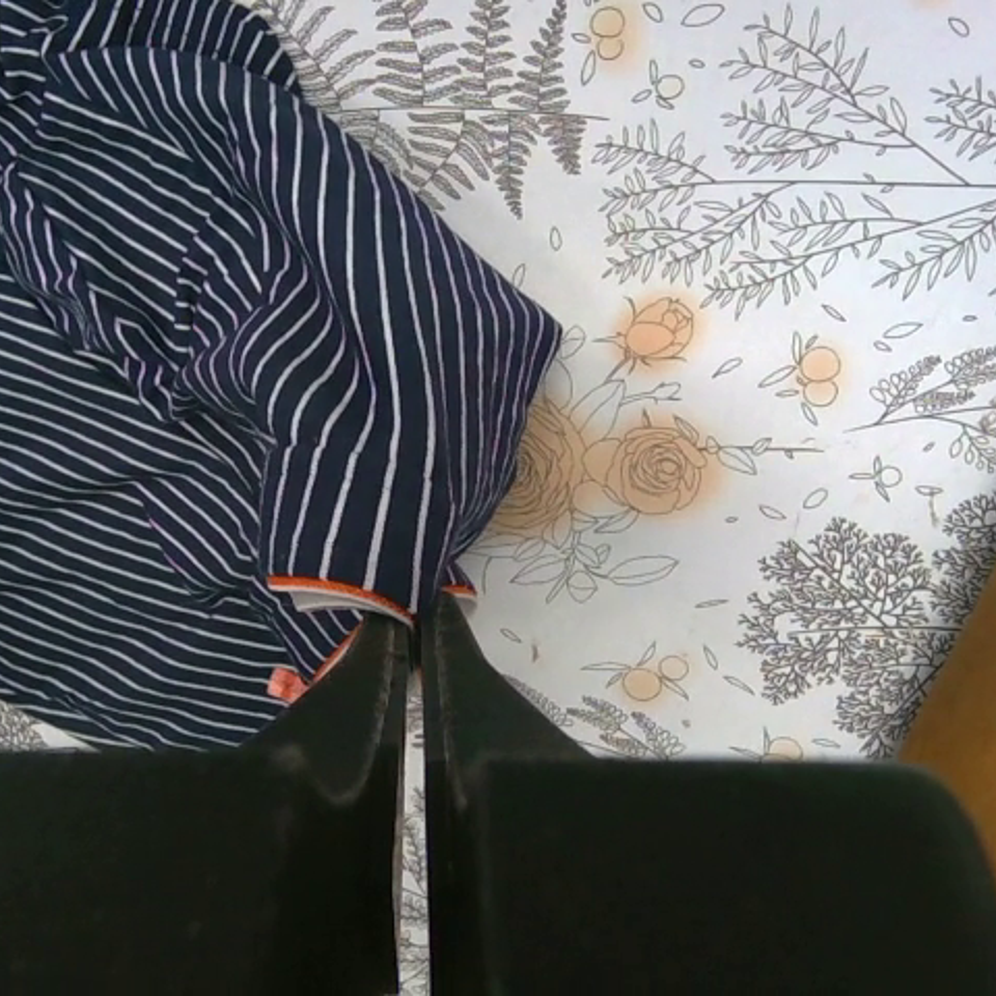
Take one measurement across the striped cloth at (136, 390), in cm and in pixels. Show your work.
Actual size: about 24.4 cm
Edges: (6, 698), (280, 50)
Size in pixels = sqrt((280 - 6)^2 + (698 - 50)^2) = 704 px
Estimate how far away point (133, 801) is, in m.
0.03
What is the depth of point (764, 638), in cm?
24.0
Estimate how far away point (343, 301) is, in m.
0.18
